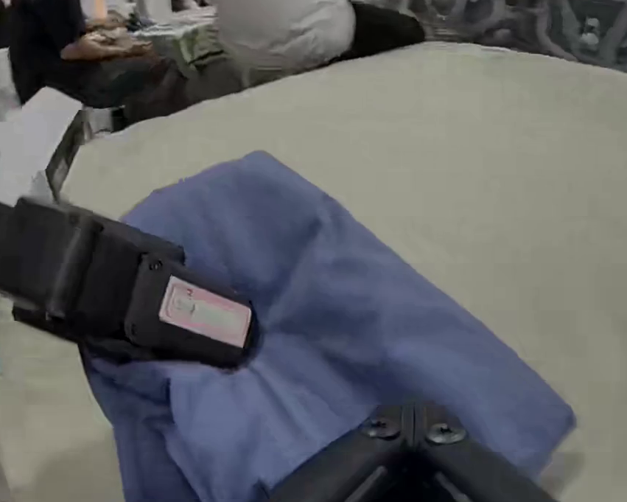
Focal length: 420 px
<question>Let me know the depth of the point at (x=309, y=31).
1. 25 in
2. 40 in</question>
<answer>2</answer>
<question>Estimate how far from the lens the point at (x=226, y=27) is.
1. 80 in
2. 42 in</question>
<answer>2</answer>
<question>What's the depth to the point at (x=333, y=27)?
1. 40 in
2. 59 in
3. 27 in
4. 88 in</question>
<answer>1</answer>
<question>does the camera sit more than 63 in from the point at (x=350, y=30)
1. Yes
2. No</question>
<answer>2</answer>
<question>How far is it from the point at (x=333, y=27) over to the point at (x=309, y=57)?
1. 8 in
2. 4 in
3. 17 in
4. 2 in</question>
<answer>2</answer>
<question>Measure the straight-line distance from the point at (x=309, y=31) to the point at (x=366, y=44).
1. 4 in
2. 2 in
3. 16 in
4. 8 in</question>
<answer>4</answer>
